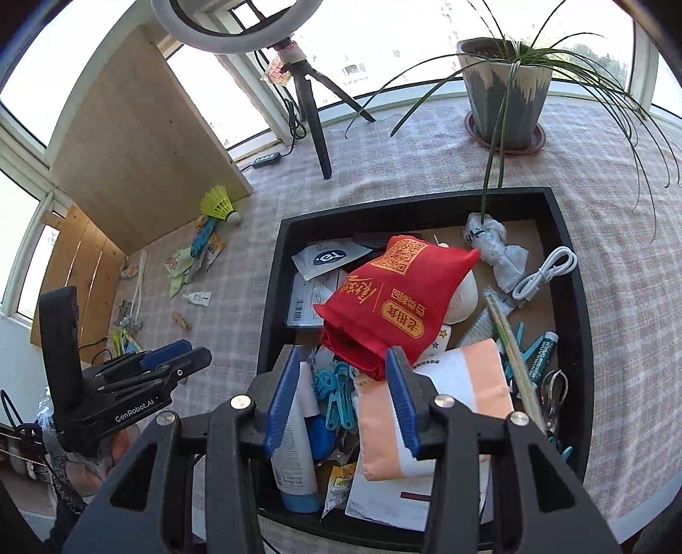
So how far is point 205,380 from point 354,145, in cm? 44.1 cm
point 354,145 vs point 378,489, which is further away point 354,145
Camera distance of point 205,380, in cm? 33.1 cm
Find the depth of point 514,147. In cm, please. 27.3 cm
